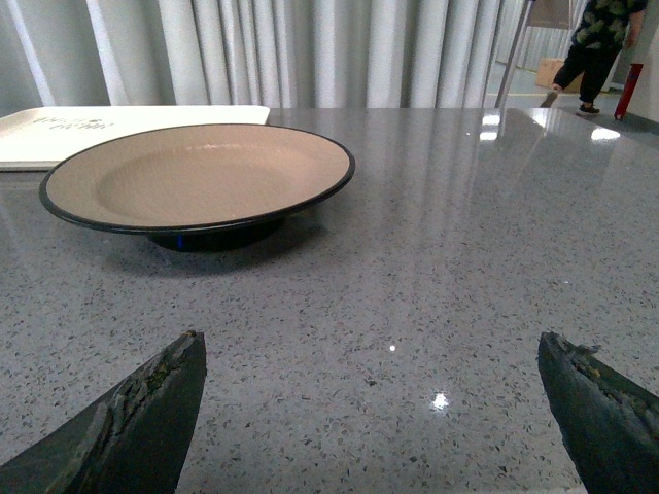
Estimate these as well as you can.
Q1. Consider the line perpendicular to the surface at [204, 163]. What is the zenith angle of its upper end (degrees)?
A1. 25 degrees

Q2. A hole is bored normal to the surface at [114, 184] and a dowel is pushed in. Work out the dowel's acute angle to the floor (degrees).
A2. 48 degrees

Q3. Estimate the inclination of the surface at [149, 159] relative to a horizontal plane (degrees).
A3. 41 degrees

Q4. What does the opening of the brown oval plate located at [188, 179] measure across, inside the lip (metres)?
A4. 0.202 m

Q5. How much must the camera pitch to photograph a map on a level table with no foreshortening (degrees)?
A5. 60 degrees

